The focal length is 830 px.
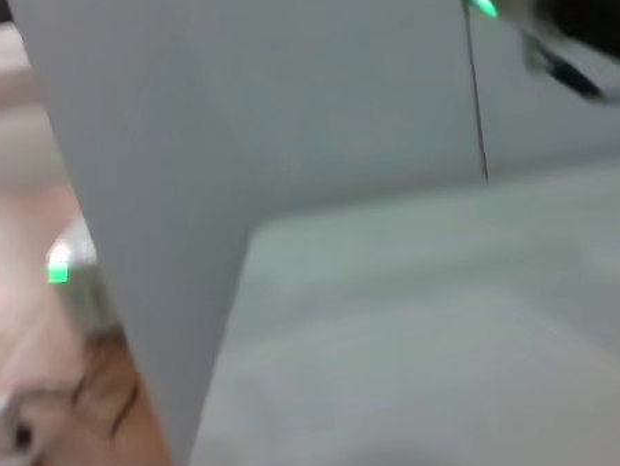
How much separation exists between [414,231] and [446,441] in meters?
0.258

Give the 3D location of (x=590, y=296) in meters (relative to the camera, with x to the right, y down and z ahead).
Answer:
(0.174, 0.039, 0.509)

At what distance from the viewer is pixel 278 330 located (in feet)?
1.813

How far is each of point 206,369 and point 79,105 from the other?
310 millimetres

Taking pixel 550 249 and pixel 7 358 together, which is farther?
pixel 7 358

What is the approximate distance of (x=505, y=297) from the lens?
52.9cm

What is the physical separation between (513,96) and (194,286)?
1.219 ft

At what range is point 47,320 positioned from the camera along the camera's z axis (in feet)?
7.242

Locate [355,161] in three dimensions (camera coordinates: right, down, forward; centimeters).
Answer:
(4.4, -6.9, 79.9)

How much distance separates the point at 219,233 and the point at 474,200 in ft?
0.907

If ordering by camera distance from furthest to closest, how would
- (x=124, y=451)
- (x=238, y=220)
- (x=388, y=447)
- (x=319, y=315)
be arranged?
(x=124, y=451), (x=238, y=220), (x=319, y=315), (x=388, y=447)

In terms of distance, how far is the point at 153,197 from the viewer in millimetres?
822

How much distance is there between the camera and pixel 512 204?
2.168 ft

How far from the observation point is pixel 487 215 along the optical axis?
2.137 ft

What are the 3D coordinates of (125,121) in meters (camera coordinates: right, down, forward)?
(-0.171, -0.104, 0.787)

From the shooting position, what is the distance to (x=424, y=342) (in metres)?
0.501

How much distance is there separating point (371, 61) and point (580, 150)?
0.218m

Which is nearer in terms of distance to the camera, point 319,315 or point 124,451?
point 319,315

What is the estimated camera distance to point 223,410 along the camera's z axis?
482mm

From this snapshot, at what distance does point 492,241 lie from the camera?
60.6cm

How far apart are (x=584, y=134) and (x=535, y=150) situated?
0.047 metres

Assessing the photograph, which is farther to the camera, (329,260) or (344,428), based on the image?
(329,260)

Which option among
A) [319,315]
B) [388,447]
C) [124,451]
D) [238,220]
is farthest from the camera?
[124,451]
